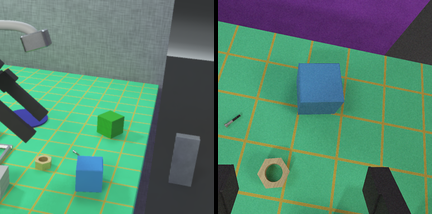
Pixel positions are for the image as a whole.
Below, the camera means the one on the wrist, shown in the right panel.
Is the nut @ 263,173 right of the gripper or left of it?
Left.

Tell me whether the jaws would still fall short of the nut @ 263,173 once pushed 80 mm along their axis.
No.

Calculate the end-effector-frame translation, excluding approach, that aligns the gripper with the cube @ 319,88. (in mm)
16 mm to the right, 14 mm up.

